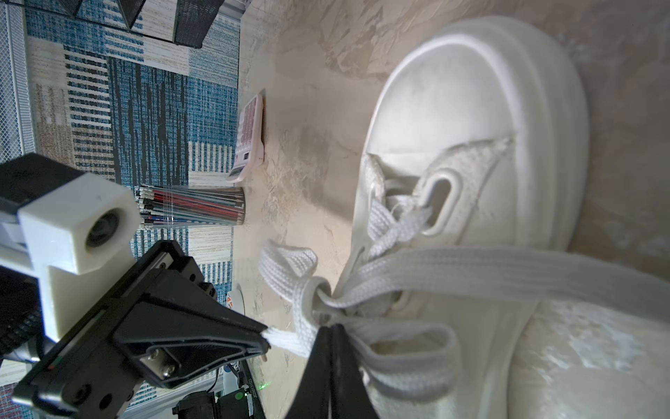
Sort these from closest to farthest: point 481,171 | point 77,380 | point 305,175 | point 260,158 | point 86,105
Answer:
1. point 481,171
2. point 77,380
3. point 305,175
4. point 260,158
5. point 86,105

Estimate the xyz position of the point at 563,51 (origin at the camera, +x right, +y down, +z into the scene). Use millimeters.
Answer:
(94, -59, 96)

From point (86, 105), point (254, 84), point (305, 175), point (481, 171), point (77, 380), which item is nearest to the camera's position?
point (481, 171)

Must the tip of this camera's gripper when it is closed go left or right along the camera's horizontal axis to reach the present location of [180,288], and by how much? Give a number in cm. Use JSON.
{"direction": "left", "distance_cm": 9.6}

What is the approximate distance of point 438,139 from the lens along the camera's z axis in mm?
89

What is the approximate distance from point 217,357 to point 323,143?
0.637ft

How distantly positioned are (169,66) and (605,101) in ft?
2.303

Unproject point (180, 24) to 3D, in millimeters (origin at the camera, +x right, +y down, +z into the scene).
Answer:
(-225, -255, 352)

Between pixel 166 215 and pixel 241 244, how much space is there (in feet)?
0.555

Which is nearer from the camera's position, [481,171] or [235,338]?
[481,171]

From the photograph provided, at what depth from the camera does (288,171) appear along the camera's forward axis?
1.073ft

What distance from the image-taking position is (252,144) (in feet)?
1.289

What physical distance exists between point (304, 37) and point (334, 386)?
32.0cm

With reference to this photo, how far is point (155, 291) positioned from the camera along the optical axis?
146mm

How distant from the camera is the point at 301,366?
12.17 inches

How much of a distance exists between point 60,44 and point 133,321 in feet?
2.012

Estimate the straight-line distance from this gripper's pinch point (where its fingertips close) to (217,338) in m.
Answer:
0.083

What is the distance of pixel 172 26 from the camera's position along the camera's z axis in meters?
0.521

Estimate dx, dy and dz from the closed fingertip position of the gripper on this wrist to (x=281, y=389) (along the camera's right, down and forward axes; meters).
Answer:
(-0.077, 0.217, 0.275)

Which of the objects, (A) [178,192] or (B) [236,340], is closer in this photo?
(B) [236,340]

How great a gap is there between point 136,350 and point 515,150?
0.201m

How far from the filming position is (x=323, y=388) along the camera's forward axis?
0.064 metres

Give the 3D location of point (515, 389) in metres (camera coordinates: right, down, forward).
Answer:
(0.089, 0.083, 0.114)

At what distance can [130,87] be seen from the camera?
51.0 cm

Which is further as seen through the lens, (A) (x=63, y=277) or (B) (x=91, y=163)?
(B) (x=91, y=163)

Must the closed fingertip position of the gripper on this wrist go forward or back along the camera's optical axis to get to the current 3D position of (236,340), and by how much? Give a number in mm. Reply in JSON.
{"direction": "forward", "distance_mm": 47}

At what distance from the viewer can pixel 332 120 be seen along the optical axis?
235mm
